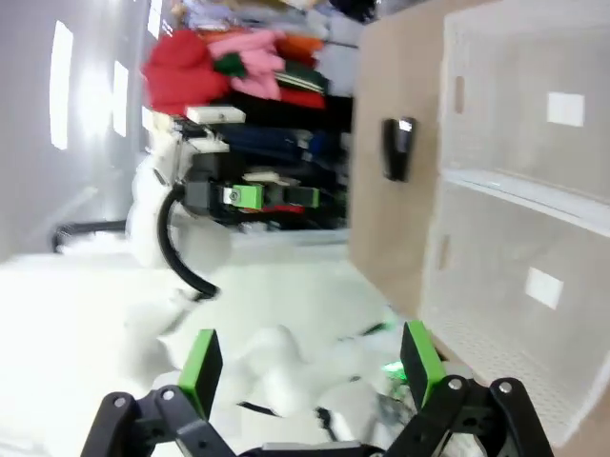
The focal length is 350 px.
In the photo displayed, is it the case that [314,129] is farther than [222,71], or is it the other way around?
[314,129]

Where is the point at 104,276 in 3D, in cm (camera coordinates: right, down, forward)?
(-101.5, 21.2, 153.1)

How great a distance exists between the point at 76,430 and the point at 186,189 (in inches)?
93.20

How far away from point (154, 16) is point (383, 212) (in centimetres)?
567.6

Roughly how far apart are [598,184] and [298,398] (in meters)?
0.707

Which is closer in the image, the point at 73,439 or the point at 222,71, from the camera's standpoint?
the point at 222,71

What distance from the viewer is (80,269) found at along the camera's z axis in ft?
4.908

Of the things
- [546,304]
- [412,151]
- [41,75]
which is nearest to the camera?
[546,304]

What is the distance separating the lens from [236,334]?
1.944 metres

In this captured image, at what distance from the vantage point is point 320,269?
1.978 m

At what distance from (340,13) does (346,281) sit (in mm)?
1704

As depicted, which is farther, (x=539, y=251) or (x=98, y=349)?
(x=98, y=349)

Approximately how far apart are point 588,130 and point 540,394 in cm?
29.2

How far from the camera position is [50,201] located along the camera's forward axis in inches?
84.06

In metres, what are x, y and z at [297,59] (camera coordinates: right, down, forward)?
(-0.040, -0.893, 1.606)

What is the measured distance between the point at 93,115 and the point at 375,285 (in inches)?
135.12

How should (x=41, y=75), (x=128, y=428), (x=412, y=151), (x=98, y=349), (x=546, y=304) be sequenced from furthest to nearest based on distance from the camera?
1. (x=41, y=75)
2. (x=98, y=349)
3. (x=412, y=151)
4. (x=546, y=304)
5. (x=128, y=428)

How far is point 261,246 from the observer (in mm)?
2074

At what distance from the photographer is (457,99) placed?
15.26 inches

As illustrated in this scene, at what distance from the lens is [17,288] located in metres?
1.410

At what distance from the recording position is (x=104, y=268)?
5.059 ft

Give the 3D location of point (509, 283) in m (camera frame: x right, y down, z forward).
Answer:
(0.266, 0.064, 0.394)

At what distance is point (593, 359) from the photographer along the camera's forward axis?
26.1 centimetres
